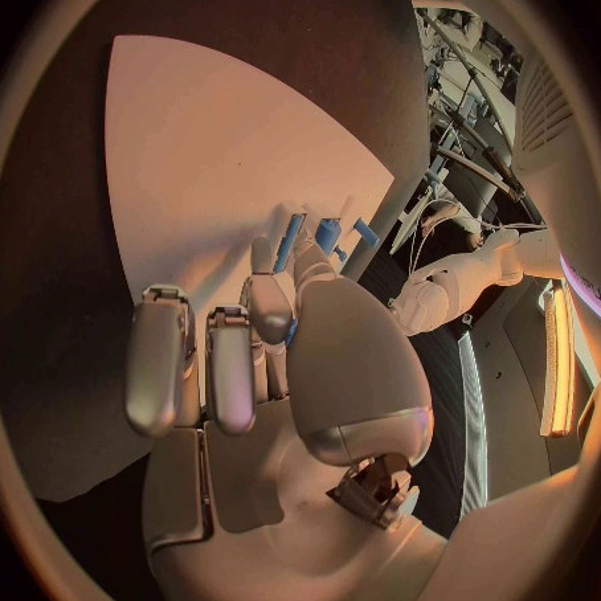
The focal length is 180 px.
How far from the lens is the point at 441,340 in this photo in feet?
6.530

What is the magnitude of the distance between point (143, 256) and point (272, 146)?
0.090 m

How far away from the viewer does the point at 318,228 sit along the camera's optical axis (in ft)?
0.524

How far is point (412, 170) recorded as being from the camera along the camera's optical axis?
36.2cm

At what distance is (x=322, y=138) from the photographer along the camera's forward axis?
116 mm

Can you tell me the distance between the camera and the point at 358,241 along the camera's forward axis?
36.2cm

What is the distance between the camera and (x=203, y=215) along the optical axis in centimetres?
8.8

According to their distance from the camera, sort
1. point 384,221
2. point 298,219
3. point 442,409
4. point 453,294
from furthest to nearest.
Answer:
1. point 442,409
2. point 384,221
3. point 453,294
4. point 298,219

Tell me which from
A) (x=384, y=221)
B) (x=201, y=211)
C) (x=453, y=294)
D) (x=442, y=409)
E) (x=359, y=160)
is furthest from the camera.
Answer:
(x=442, y=409)

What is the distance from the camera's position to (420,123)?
22.3 cm

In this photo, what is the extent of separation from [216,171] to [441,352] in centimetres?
261.1

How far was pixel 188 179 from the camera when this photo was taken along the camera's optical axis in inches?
2.72

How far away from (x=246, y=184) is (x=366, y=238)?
8.40 inches

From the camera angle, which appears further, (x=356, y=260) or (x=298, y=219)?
(x=356, y=260)

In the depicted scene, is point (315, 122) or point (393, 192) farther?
point (393, 192)

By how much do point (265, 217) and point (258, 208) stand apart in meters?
0.012

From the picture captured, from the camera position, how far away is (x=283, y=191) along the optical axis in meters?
0.125

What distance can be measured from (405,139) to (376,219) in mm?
169

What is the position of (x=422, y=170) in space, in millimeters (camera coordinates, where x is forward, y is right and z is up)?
(459, 419, 350)

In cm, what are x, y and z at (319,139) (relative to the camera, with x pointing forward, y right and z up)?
(11.5, 1.5, 9.8)

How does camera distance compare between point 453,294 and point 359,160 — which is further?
point 453,294

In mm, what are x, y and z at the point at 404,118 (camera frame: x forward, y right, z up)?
(179, 153, 209)

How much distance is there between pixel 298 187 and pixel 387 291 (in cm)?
204.0
